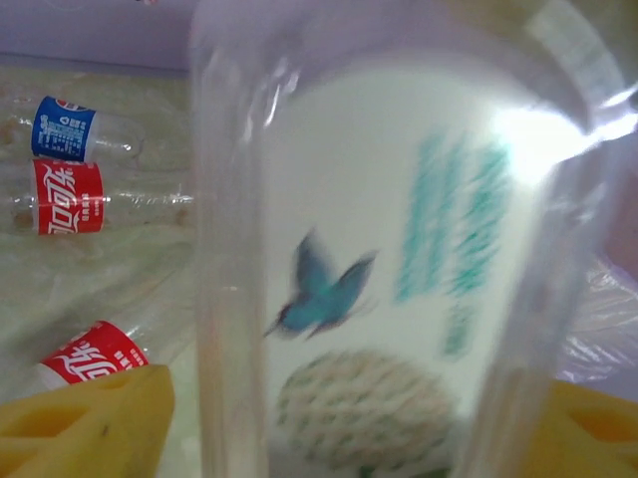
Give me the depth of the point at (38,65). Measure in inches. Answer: 16.9 inches
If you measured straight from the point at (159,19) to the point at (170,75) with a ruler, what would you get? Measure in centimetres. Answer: 6.9 centimetres
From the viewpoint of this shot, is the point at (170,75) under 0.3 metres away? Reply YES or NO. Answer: NO
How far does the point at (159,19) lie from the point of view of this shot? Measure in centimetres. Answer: 49.3 centimetres
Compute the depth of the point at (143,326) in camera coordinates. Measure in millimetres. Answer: 316 millimetres
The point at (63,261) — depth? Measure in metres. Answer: 0.338 metres
